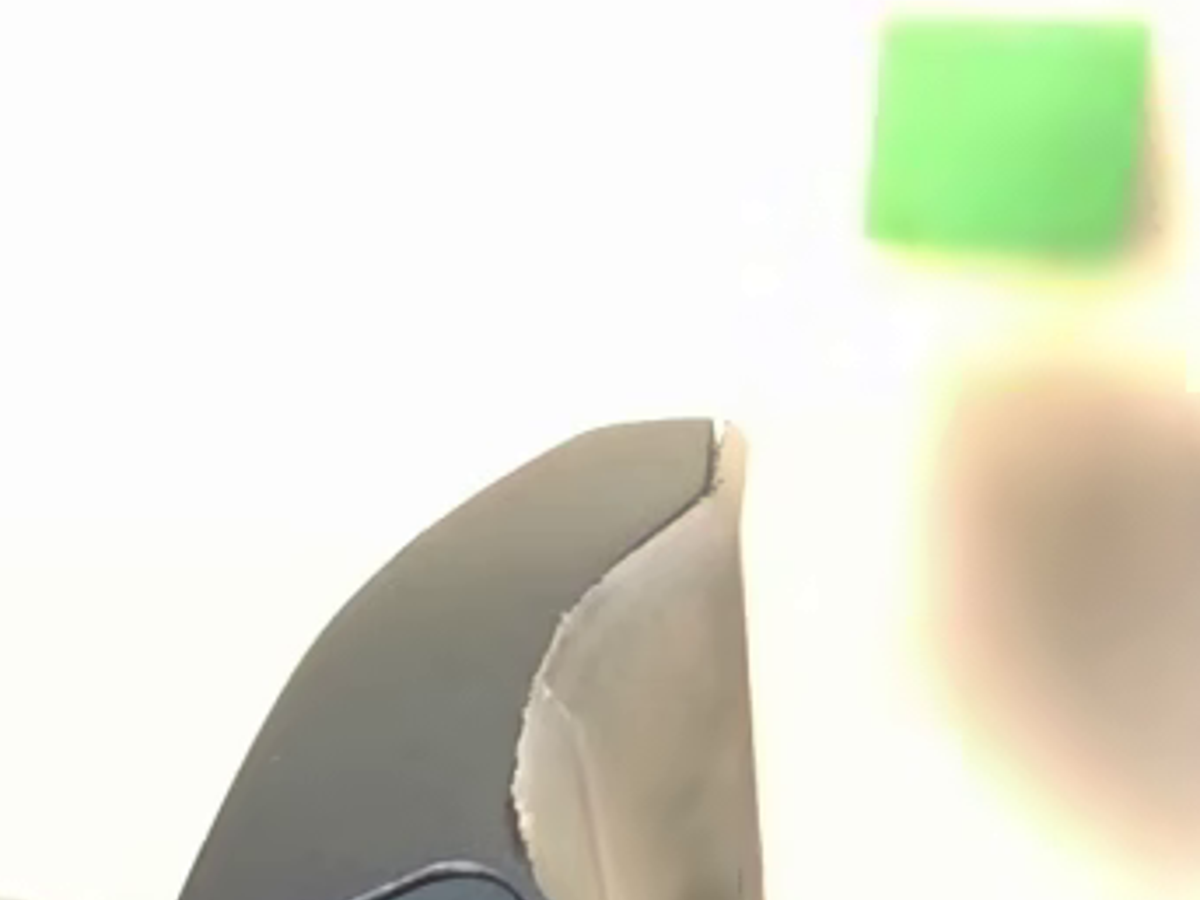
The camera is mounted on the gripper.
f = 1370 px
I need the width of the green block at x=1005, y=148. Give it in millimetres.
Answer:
42 mm
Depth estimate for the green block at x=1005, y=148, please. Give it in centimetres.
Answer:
22 cm
